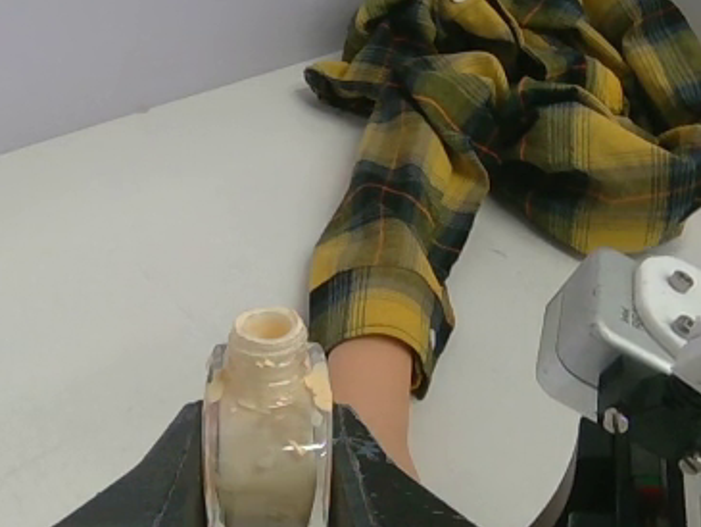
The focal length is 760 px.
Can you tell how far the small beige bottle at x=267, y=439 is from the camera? about 0.113 meters
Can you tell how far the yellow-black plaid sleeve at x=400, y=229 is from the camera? about 0.463 meters
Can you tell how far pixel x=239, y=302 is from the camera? about 0.461 meters
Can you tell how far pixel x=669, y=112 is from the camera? about 0.595 meters
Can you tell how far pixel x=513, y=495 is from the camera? about 0.389 meters
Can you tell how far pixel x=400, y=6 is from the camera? about 0.664 meters
